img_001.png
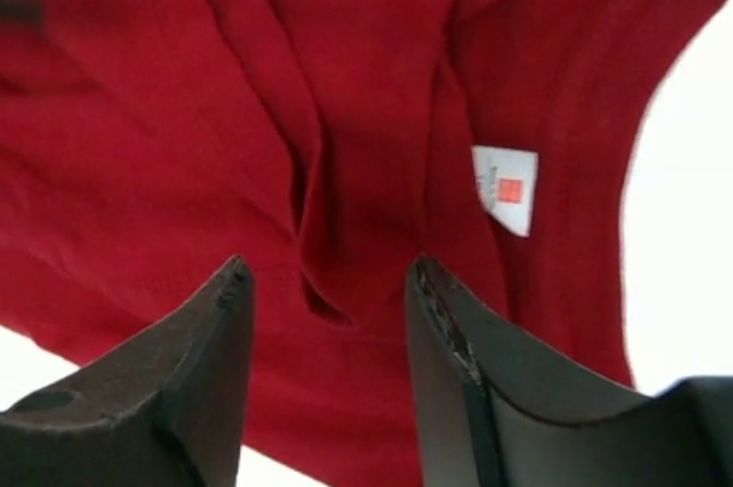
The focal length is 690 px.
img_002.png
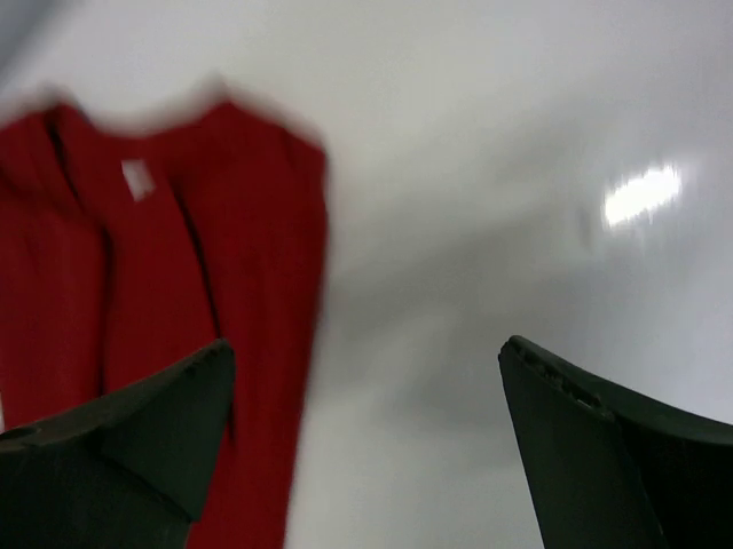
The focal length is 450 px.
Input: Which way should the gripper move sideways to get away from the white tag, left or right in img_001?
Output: left
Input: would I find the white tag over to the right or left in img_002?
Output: left
